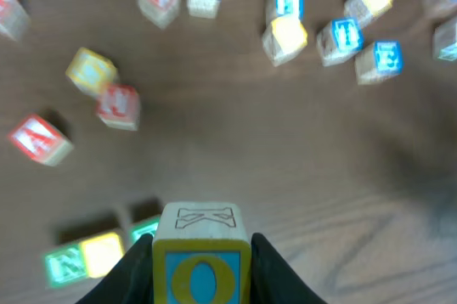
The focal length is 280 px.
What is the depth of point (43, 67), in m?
0.27
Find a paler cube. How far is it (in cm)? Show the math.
Pixel: (378, 62)
Edges: (375, 41), (382, 81)
Size in the image = sqrt((382 - 375)**2 + (81 - 41)**2) = 41 px
Actual size ~ 4.4 cm
Depth = focal length * actual size / size in the image = 280 * 4.4 / 41 = 30.0 cm
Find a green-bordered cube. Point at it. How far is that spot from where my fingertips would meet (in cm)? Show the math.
Where the fingertips would meet: at (193, 250), depth ~ 9.5 cm
Green-bordered cube: at (64, 262), depth ~ 22.1 cm
Forward = object depth - fingertip depth = 22.1 - 9.5 = 12.6 cm
Right of the fingertips ~ -10.5 cm
Down from the fingertips ~ 5.5 cm
Total distance = sqrt(forward**2 + right**2 + down**2) = sqrt(12.6**2 + (-10.5)**2 + 5.5**2) = 17.3 cm
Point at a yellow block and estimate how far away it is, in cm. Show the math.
Pixel: (103, 250)
Edges: (85, 260), (122, 249)
Size in the image = sqrt((122 - 85)**2 + (260 - 249)**2) = 39 px
Actual size ~ 3.1 cm
Depth = focal length * actual size / size in the image = 280 * 3.1 / 39 = 22.3 cm
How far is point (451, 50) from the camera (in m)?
0.32
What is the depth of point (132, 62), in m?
0.28
